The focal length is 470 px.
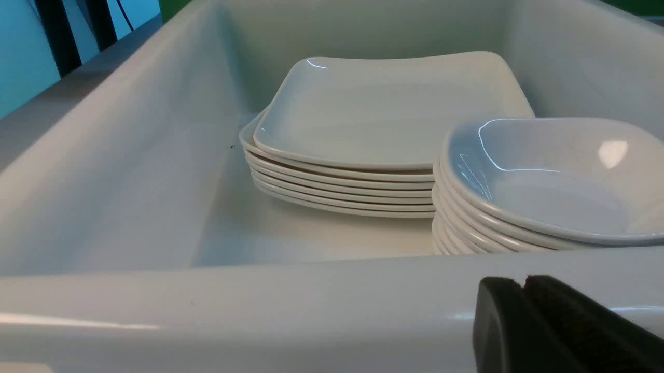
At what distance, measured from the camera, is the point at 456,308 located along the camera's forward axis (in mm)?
134

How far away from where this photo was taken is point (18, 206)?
0.700ft

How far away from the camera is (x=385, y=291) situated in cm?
14.1

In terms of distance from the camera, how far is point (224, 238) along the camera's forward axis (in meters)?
0.399

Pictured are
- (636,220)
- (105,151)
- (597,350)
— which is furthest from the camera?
(105,151)

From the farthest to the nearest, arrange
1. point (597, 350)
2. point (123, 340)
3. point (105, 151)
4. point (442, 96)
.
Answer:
point (442, 96) → point (105, 151) → point (123, 340) → point (597, 350)

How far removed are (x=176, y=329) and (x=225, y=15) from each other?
49.3cm

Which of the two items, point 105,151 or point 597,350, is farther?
point 105,151

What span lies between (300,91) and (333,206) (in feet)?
0.547

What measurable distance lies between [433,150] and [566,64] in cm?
16.9

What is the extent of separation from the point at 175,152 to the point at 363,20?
0.970 feet

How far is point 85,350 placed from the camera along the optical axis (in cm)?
14.2

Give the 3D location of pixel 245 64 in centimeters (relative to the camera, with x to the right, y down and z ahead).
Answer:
(-11.0, -15.9, 58.3)

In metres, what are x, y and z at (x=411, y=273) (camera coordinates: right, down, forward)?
(0.024, 0.025, 0.146)

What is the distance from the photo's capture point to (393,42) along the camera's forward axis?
0.571 metres

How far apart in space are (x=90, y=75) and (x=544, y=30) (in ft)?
2.305

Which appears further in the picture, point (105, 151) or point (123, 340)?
point (105, 151)

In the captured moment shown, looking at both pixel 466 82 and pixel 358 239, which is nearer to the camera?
pixel 358 239

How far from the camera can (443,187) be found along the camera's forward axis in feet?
0.745

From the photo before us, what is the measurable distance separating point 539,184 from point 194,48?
34.7cm

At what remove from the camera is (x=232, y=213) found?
1.404 ft

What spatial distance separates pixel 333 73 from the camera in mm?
527

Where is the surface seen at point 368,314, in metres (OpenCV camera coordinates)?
(0.010, 0.035, 0.135)
